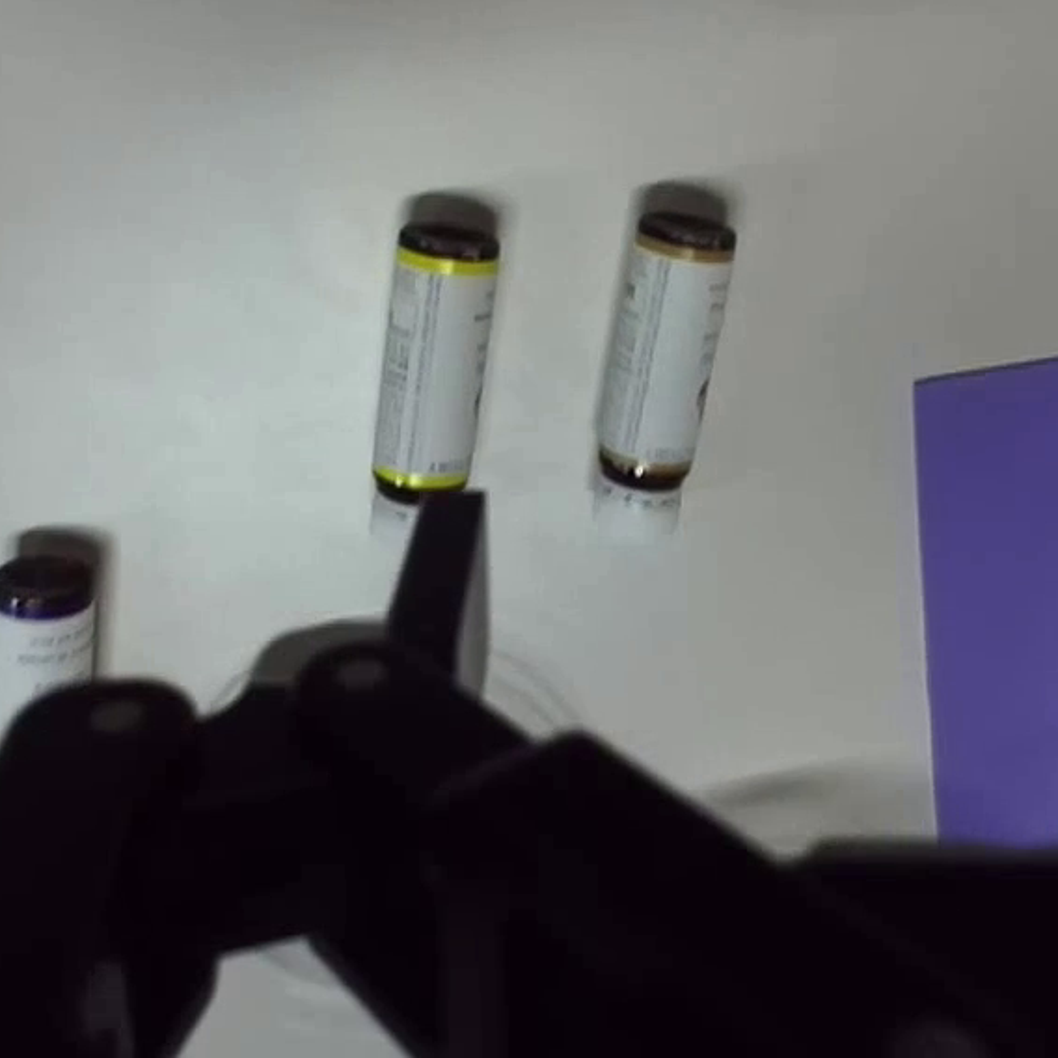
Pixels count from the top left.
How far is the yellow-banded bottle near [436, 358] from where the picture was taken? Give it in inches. Approximately 12.5 inches.
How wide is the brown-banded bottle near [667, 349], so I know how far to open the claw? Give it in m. Approximately 0.026 metres.
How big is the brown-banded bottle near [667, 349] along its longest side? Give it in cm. Approximately 8.5 centimetres.
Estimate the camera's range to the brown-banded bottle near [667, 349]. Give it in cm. Approximately 32.9 centimetres.
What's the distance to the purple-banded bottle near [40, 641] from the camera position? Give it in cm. Approximately 33.3 centimetres.
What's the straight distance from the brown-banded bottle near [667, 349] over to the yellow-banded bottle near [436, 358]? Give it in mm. Approximately 56 millimetres.
